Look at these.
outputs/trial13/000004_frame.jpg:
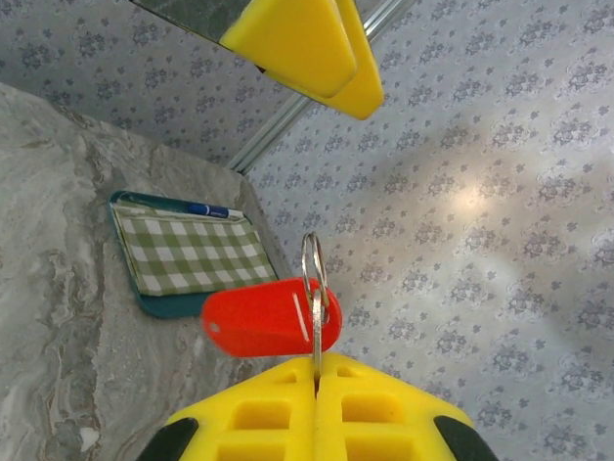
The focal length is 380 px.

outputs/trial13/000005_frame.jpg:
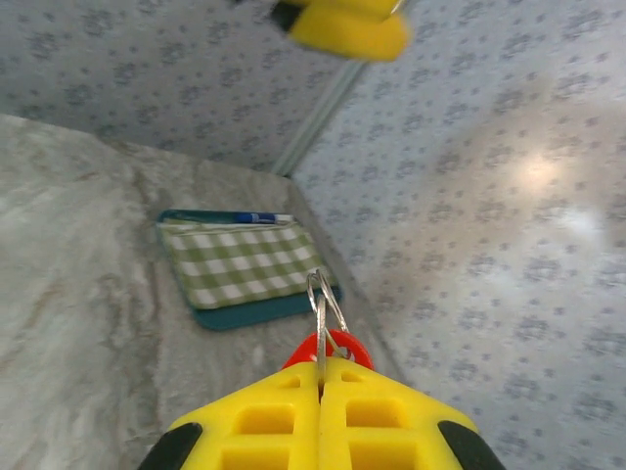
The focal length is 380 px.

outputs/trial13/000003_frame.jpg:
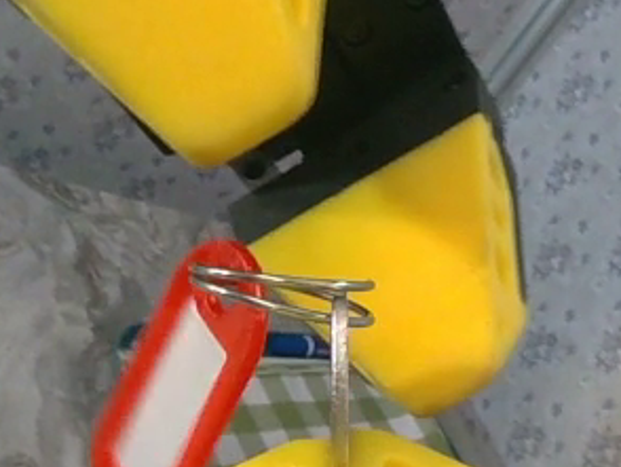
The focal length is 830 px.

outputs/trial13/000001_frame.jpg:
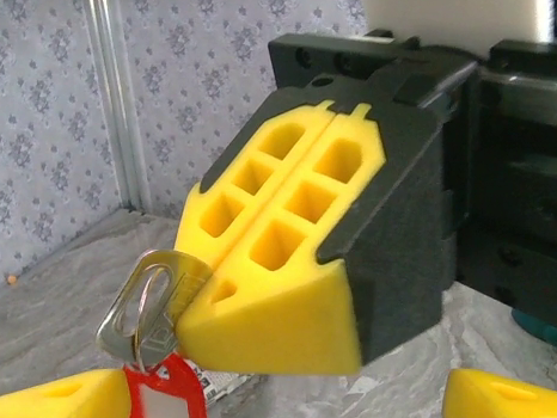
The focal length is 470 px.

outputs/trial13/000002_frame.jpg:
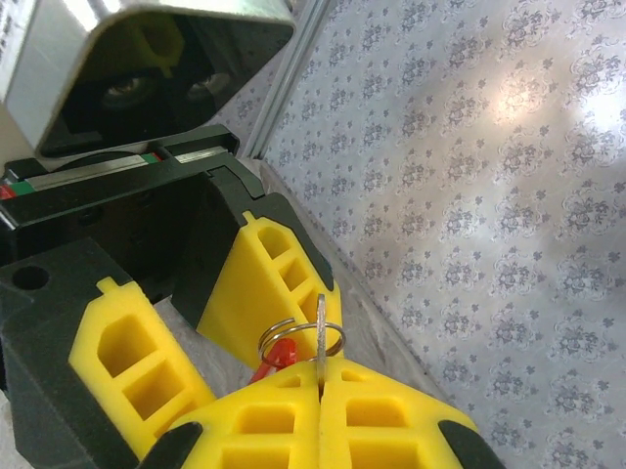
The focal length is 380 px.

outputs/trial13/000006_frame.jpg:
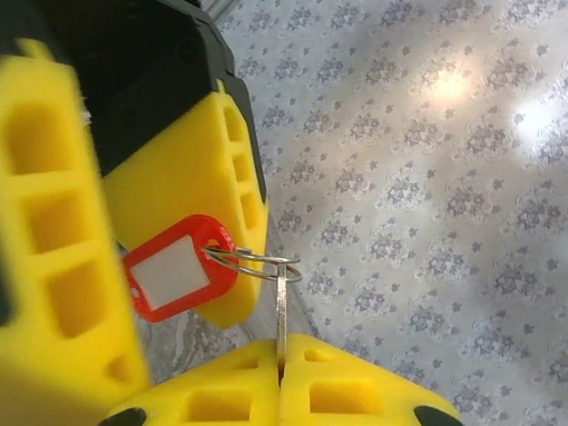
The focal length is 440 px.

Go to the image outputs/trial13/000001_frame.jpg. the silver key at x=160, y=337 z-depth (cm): 10
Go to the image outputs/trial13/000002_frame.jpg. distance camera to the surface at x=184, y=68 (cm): 8
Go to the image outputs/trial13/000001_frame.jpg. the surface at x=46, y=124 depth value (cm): 72
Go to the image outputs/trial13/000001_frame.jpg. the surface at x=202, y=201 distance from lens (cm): 11
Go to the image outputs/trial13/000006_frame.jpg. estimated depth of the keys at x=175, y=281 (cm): 12
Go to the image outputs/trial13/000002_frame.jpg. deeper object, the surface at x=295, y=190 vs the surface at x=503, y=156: surface at x=295, y=190
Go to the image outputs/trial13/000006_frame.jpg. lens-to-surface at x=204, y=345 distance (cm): 52
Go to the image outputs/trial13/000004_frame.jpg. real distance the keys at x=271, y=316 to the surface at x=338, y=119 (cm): 79
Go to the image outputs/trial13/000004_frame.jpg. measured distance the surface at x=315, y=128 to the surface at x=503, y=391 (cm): 63
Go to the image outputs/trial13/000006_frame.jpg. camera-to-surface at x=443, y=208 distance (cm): 61
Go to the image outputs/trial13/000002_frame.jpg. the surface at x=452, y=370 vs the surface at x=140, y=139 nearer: surface at x=140, y=139
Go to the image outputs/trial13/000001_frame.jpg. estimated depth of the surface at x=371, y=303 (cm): 10
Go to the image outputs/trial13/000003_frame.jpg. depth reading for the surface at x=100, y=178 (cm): 85
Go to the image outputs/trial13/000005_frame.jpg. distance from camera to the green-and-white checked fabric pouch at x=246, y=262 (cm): 63
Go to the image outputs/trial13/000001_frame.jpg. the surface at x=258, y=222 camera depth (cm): 10
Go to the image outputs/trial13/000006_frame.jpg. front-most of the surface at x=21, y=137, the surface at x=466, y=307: surface at x=21, y=137
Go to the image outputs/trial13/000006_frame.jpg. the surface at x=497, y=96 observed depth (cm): 57
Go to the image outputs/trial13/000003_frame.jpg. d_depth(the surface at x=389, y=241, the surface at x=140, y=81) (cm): 7
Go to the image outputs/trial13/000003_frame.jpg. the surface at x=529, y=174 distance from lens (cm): 86
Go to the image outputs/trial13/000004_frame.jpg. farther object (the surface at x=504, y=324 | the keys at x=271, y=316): surface at x=504, y=324
